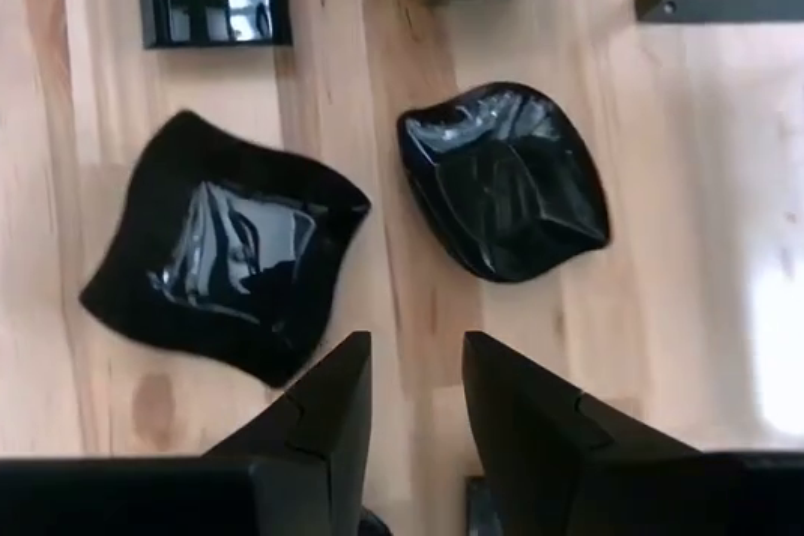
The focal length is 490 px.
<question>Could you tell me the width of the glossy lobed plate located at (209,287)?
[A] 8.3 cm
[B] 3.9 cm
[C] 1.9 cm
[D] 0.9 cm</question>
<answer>A</answer>
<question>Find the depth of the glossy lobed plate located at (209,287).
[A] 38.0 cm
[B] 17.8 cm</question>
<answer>B</answer>
